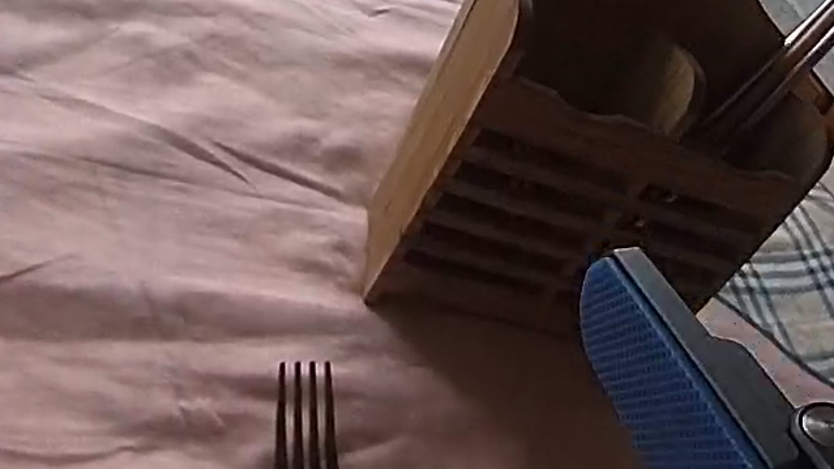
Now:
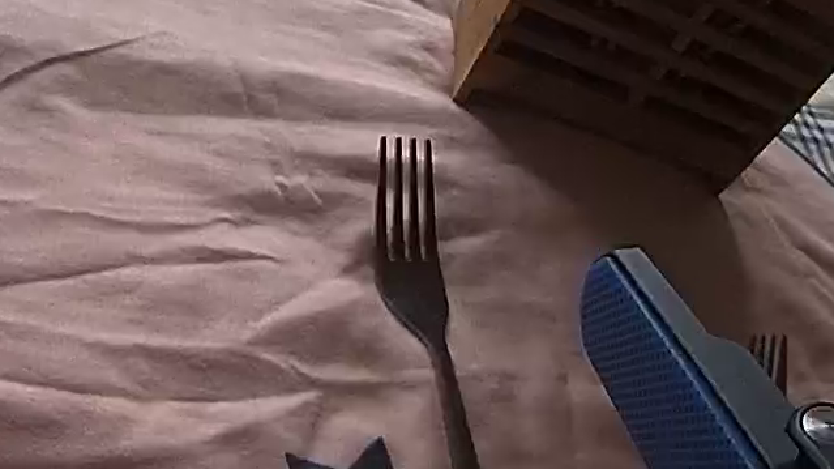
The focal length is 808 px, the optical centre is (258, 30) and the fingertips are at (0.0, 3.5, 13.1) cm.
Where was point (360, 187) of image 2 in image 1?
[261, 406]
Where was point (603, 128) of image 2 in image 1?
[518, 320]
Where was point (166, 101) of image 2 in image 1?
[73, 327]
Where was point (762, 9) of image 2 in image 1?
[675, 208]
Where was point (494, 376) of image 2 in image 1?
out of view
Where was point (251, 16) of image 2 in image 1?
[160, 229]
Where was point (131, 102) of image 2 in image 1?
[38, 330]
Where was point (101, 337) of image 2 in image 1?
out of view
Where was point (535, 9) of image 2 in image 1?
[441, 224]
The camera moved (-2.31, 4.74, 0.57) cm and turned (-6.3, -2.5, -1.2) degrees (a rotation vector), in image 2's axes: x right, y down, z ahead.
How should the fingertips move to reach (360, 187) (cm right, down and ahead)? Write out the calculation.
Match in image 1: (261, 406)
Lens distortion: too large to triangulate
Estimated depth ≈ 25.8 cm
Right of the camera = (x - centre x) * depth / focal length = (360 - 258) * 25.8 / 808 = 3.3 cm
Down from the camera = (y - centre y) * depth / focal length = (187 - 30) * 25.8 / 808 = 5.0 cm
From the fingertips = (right, down, depth) - fingertips = (3.3, 5.0, 25.8) - (0.0, 3.5, 13.1) = (3.3, 1.5, 12.7) cm
If I closed now, would that point be between the fingertips? no
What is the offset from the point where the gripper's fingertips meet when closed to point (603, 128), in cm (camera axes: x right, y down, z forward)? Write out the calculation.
Match in image 1: (518, 320)
Lens distortion: too large to triangulate
Estimated depth ≈ 30.6 cm
Right of the camera ≈ 14.1 cm
Down from the camera ≈ 4.0 cm
From the fingertips = (right, down, depth) - fingertips = (14.1, 4.0, 30.6) - (0.0, 3.5, 13.1) = (14.1, 0.5, 17.5) cm
If I closed now, would that point be between the fingertips? no
